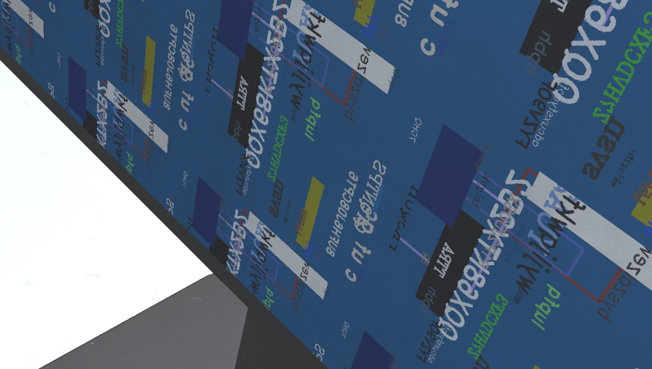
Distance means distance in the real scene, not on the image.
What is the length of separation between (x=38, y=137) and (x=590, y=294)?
1.482 feet

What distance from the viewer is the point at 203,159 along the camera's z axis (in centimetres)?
33.8

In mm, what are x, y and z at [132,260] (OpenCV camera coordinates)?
(-120, 48, 515)

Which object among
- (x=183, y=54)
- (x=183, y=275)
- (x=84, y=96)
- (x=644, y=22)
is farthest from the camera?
(x=183, y=275)

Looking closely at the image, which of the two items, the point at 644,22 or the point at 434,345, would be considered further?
the point at 434,345

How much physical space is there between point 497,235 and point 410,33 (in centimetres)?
6.3

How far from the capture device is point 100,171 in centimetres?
56.6

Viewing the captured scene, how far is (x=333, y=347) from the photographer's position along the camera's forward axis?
1.055 feet

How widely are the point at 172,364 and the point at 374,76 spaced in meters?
0.262

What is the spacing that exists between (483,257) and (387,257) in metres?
0.041

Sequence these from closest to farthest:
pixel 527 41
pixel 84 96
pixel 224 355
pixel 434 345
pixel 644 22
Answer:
pixel 644 22
pixel 527 41
pixel 434 345
pixel 84 96
pixel 224 355

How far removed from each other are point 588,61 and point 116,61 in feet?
0.732

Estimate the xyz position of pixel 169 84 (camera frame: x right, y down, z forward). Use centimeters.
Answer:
(-6.3, -4.0, 33.5)

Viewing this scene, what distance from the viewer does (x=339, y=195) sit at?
0.284m

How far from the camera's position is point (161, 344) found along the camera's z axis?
462mm

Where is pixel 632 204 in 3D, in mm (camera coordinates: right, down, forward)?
(76, 5, 204)

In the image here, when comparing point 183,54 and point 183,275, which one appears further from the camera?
point 183,275

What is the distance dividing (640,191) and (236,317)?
0.322 meters

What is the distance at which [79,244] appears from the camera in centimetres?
51.6

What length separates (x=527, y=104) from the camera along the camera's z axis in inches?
8.48

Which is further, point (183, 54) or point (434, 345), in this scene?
point (183, 54)

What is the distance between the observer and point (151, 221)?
1.778ft

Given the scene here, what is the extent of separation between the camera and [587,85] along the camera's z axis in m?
0.201
